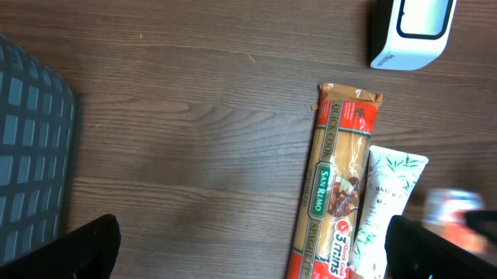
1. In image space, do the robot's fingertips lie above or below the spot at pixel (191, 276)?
In the picture, the robot's fingertips are above the spot at pixel (191, 276).
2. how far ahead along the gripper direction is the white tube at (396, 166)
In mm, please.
Roughly 237 millimetres ahead of the tips.
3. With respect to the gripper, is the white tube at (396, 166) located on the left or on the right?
Going by the photo, right.
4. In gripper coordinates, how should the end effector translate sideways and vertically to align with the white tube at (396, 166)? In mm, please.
Move 211 millimetres right and 120 millimetres down.
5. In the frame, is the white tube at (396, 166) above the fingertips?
Yes.
